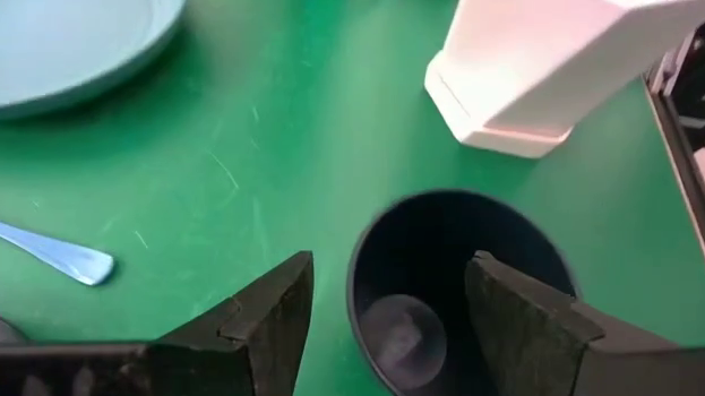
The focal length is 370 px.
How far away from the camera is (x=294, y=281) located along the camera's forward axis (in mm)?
83

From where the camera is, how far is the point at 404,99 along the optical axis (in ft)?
1.000

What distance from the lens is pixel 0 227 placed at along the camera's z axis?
0.219 m

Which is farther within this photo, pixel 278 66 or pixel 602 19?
pixel 278 66

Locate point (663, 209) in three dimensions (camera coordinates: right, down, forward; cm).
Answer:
(24.2, 0.9, 28.0)

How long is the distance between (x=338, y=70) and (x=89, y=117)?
7.51 inches

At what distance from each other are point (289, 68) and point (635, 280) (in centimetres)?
30.5

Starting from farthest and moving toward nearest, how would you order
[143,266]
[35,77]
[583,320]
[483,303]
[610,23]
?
[35,77], [143,266], [610,23], [483,303], [583,320]

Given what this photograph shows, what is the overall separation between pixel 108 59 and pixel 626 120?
440 millimetres

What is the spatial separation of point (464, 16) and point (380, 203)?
0.134 meters

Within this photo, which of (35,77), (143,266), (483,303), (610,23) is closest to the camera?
(483,303)

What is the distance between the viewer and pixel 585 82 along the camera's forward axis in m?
0.217

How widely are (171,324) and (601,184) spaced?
0.319 metres

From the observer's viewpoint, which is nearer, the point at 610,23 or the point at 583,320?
the point at 583,320

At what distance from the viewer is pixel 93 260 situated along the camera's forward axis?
0.214 m

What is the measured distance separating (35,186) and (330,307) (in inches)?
8.05

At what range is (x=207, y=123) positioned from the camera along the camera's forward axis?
27.2cm

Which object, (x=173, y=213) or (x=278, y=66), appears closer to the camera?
(x=173, y=213)

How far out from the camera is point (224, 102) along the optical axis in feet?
0.930

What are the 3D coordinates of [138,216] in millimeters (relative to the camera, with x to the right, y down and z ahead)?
(-136, 12, 232)

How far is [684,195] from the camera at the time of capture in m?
0.289

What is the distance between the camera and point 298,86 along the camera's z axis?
0.299 meters

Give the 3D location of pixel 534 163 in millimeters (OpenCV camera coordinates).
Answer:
(144, -27, 288)
